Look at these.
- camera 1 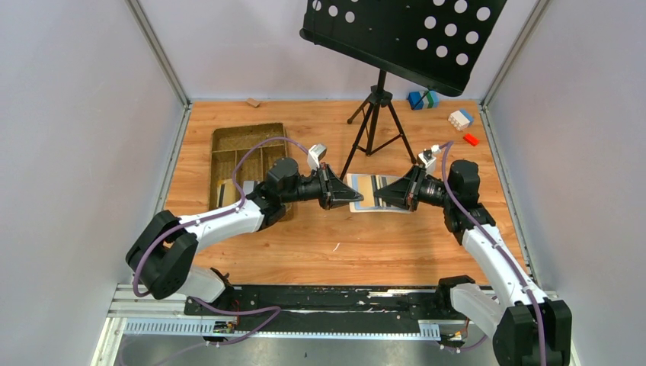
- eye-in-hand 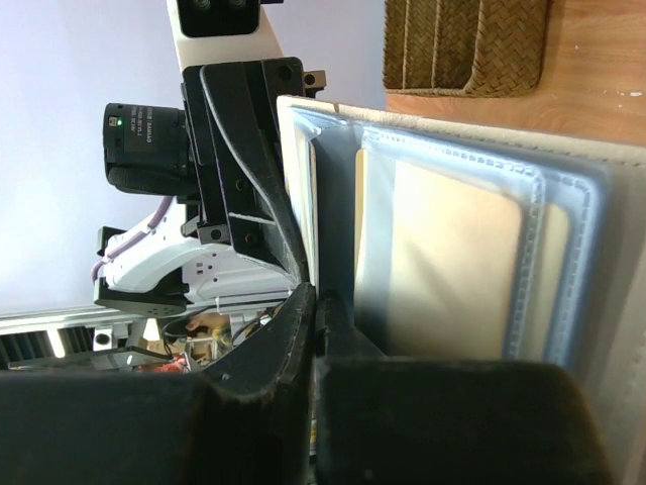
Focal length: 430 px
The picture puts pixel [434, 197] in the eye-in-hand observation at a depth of four inches.
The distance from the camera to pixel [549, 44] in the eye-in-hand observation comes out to fourteen inches.
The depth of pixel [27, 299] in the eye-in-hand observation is thirty-five inches.
